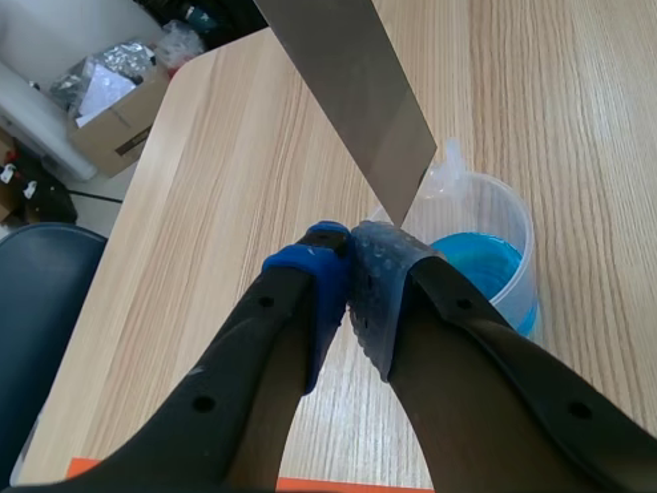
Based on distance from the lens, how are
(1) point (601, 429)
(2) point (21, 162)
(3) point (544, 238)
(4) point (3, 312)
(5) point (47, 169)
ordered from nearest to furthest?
(1) point (601, 429) → (3) point (544, 238) → (4) point (3, 312) → (2) point (21, 162) → (5) point (47, 169)

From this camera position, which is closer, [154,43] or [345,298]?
[345,298]

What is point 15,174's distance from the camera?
1851mm

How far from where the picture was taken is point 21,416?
0.519 m

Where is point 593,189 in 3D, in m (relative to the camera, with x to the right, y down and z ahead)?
(0.170, -0.037, 0.343)

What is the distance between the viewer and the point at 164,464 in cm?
6.0

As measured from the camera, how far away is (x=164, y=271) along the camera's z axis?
496 millimetres

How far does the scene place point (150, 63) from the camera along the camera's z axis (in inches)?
79.89

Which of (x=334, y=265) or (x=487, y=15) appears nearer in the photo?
(x=334, y=265)

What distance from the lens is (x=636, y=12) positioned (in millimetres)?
403

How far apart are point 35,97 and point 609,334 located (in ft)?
7.457

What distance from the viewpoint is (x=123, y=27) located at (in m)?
2.160

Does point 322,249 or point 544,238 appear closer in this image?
point 322,249

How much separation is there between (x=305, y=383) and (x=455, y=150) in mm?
226

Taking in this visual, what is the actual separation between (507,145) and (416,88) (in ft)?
0.378

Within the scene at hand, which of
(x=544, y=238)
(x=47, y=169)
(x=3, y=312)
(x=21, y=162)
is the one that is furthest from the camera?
(x=47, y=169)

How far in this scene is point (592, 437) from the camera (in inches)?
2.51

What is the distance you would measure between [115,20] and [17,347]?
2002mm

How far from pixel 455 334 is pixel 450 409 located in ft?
0.047

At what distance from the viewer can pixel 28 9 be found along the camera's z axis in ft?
6.323

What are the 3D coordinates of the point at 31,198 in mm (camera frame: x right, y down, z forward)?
(-1111, -180, 1889)

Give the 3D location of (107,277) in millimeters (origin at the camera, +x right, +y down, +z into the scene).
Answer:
(-232, 32, 534)

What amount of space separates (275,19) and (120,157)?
87.75 inches
